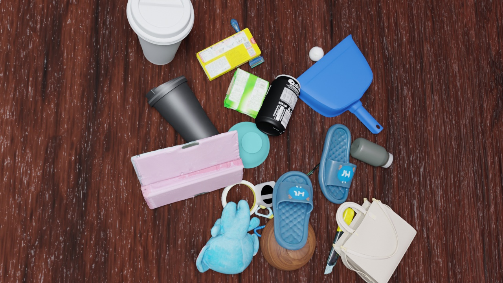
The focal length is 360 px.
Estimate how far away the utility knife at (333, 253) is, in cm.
95.8
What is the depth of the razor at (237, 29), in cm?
96.2
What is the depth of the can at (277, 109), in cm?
92.0
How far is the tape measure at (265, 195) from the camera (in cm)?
91.2
